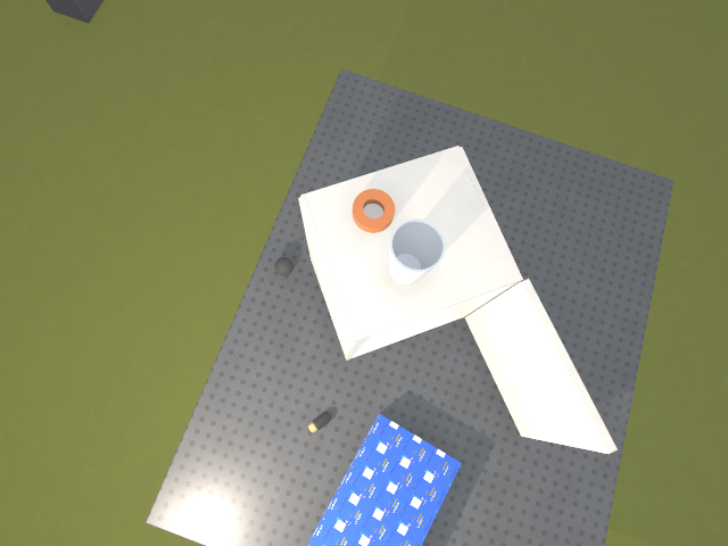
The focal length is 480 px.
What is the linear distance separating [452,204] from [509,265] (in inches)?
4.93

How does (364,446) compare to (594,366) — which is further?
(594,366)

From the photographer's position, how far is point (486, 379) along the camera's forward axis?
98.2 centimetres

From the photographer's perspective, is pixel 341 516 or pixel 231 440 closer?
pixel 341 516

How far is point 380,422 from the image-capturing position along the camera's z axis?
895 mm

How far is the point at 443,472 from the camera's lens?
0.878 metres

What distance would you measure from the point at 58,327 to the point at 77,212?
1.598 feet

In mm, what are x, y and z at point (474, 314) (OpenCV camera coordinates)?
(219, 82, 941)

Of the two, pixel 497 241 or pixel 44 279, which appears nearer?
pixel 497 241

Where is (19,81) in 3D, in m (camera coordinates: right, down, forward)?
(-1.556, -0.867, 2.152)

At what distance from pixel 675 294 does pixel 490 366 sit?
1.533 m

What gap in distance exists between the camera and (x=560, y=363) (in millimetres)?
678

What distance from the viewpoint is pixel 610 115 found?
2.264m

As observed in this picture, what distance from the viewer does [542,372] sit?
0.747 m

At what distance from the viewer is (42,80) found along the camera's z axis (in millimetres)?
2159

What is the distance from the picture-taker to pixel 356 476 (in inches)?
34.21

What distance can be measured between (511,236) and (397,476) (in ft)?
1.847
